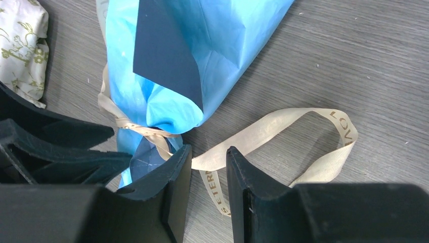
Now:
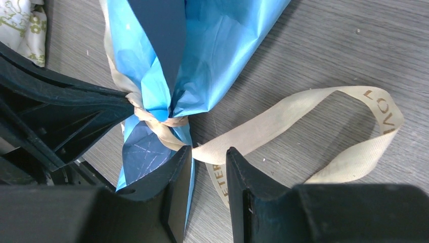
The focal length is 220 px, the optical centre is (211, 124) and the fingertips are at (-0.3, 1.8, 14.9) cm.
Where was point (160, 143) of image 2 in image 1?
[158, 156]
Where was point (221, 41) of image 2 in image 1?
[210, 70]
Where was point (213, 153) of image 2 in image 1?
[209, 160]
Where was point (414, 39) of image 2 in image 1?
[356, 72]
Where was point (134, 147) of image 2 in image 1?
[138, 161]
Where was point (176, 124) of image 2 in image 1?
[170, 135]
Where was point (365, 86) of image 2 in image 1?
[329, 108]
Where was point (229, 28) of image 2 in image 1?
[217, 60]
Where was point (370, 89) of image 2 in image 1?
[334, 110]
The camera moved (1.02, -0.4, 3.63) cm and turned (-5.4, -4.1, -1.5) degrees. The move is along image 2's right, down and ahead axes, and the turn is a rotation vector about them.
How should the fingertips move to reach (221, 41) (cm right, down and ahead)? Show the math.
Same point in image 1: (210, 70)
Lens distortion: small
Without the rotation = (210, 70) rotated by (5.4, 4.1, 1.5) degrees = (228, 47)
Shift in x = 228 - 221 = 7 px, too small to triangulate
Depth ≈ 17.7 cm
Right of the camera = (x - centre x) * depth / focal length = (221 - 211) * 17.7 / 220 = 0.8 cm
Down from the camera = (y - centre y) * depth / focal length = (41 - 124) * 17.7 / 220 = -6.7 cm
Offset = (right, down, depth) - fingertips = (0.8, -6.7, 17.7) - (-0.3, 1.8, 14.9) = (1.1, -8.5, 2.8) cm
Is that point where the fingertips would close? no
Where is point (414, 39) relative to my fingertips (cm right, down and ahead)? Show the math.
Same point in image 1: (356, 72)
Lens distortion: small
Without the rotation = (356, 72) rotated by (5.4, 4.1, 1.5) degrees = (386, 50)
Shift in x = 386 - 414 = -28 px
Pixels from centre = 386 - 211 = 175 px
Depth = (focal length * move right - pixels from centre * move ahead) / shift = (220 * 1.02 - 175 * 3.63) / (-28) = (224.4 - 635.25) / (-28) = -410.85 / (-28) = 14.7 cm
Right of the camera = (x - centre x) * depth / focal length = (414 - 211) * 14.7 / 220 = 13.6 cm
Down from the camera = (y - centre y) * depth / focal length = (39 - 124) * 14.7 / 220 = -5.7 cm
Offset = (right, down, depth) - fingertips = (13.6, -5.7, 14.7) - (-0.3, 1.8, 14.9) = (13.9, -7.5, -0.2) cm
Is that point where the fingertips would close? no
